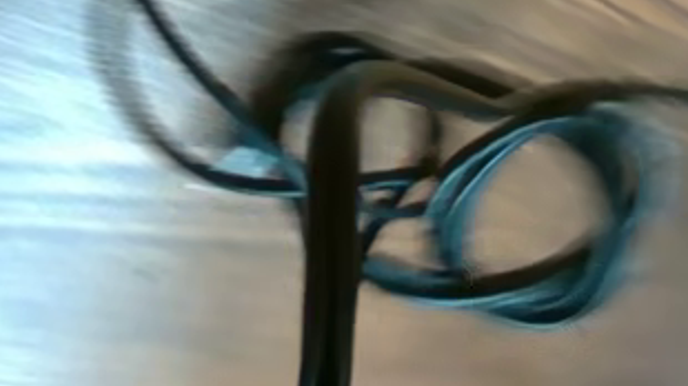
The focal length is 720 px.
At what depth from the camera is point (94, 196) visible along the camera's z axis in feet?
0.91

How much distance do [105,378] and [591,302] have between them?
26.3 centimetres

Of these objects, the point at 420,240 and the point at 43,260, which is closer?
the point at 43,260

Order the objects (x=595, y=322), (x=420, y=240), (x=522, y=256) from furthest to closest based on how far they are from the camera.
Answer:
(x=595, y=322), (x=522, y=256), (x=420, y=240)

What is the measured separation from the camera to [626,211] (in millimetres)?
351

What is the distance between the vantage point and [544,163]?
315mm

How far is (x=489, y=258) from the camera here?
1.165ft

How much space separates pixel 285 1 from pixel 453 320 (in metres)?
0.21

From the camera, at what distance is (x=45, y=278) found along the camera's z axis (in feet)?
1.00

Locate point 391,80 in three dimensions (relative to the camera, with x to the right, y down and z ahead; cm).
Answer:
(1.7, -4.1, 26.3)

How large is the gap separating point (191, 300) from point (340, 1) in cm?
16.3

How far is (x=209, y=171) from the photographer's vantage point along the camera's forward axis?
281 mm

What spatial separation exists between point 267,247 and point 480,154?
0.10 meters

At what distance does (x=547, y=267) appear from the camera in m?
0.37

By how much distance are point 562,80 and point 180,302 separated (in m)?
0.19

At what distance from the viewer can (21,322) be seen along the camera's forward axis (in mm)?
320

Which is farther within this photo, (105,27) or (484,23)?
(484,23)

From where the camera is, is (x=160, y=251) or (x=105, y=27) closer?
(x=105, y=27)

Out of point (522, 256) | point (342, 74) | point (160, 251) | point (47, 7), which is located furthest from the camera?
point (522, 256)

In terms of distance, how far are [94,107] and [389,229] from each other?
136 millimetres

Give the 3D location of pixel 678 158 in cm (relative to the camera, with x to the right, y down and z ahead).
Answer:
(15.1, -1.6, 33.1)

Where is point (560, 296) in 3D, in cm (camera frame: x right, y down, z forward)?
(11.6, 5.5, 39.1)

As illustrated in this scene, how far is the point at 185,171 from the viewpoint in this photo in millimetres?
278
